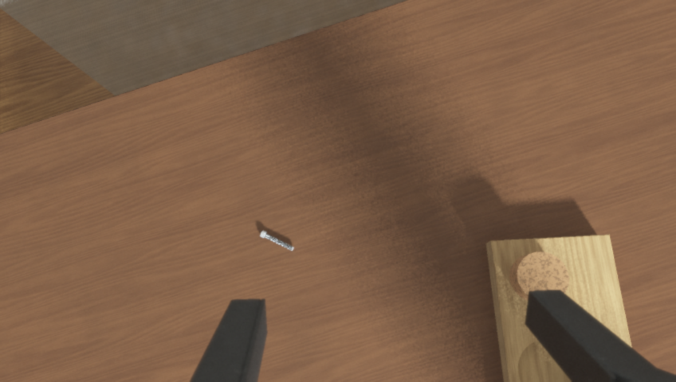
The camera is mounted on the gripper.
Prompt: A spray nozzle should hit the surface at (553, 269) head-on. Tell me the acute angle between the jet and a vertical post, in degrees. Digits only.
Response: 0

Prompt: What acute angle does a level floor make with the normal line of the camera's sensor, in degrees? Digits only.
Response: 75

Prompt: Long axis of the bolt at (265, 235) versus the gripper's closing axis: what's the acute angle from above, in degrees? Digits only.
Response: 28

